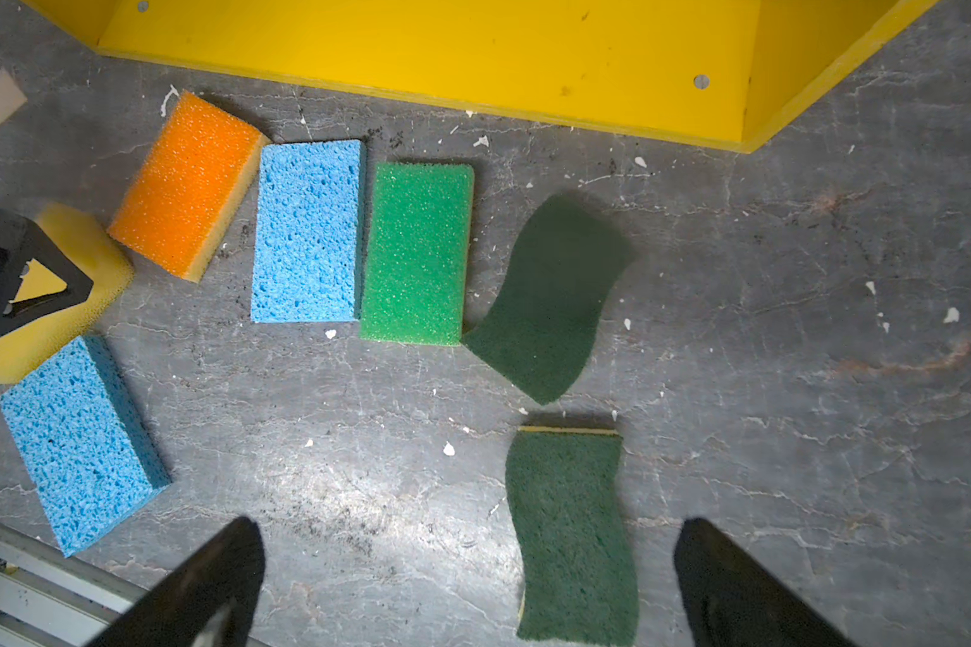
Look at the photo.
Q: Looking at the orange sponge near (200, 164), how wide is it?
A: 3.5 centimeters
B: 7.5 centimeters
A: B
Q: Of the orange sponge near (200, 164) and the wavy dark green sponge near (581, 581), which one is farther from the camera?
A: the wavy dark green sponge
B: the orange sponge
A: B
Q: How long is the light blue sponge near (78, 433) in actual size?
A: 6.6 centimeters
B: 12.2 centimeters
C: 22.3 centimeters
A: B
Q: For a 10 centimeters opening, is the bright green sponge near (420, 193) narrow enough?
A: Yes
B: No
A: A
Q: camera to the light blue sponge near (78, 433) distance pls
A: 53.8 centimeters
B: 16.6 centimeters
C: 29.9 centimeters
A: C
